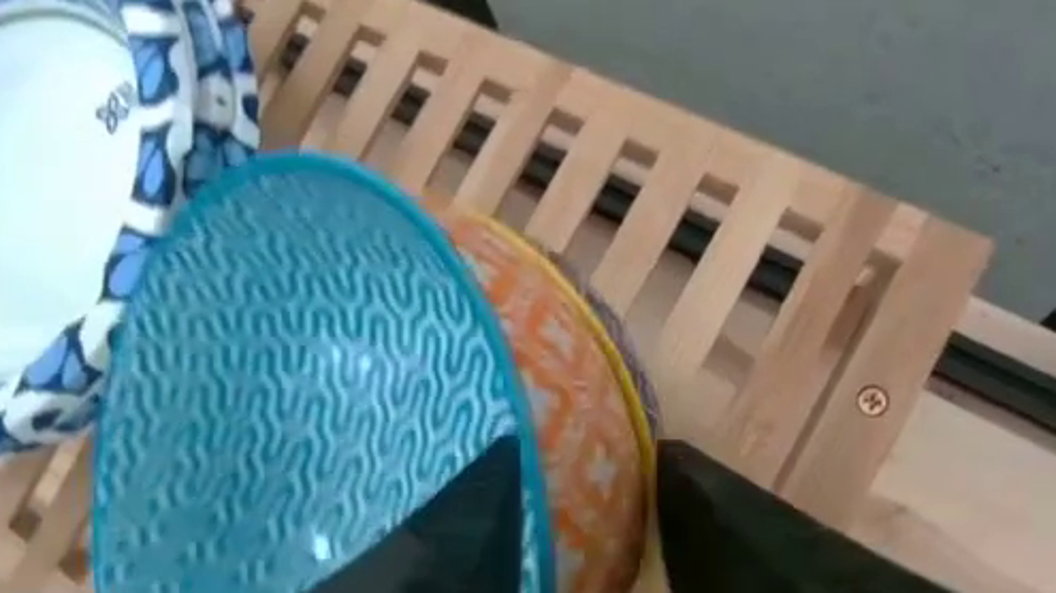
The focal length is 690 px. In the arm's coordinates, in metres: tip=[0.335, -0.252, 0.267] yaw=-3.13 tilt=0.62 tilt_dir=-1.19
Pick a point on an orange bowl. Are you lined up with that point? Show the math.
Orange bowl: pixel (572, 423)
Spot straight below the gripper: (597, 466)
Gap right in the image ≈ -0.002 m
Gap up in the image ≈ 0.006 m
Image right, in the arm's axes = (cos(yaw), sin(yaw)) = (cos(-3.13), sin(-3.13)) = (-1.000, -0.012)
Image up, in the arm's axes = (-sin(yaw), cos(yaw)) = (0.012, -1.000)
Move = gap right × image right + gap up × image up = -0.002 × (-1.000, -0.012) + 0.006 × (0.012, -1.000) = (0.002, -0.006) m
Target = tip + move = (0.335, -0.252) + (0.002, -0.006) = (0.337, -0.258) m
Distance to move = √(0.002² + (-0.006)²) = 0.006 m
Lined up (within 0.02 m)? 0.006 < 0.02, so yes
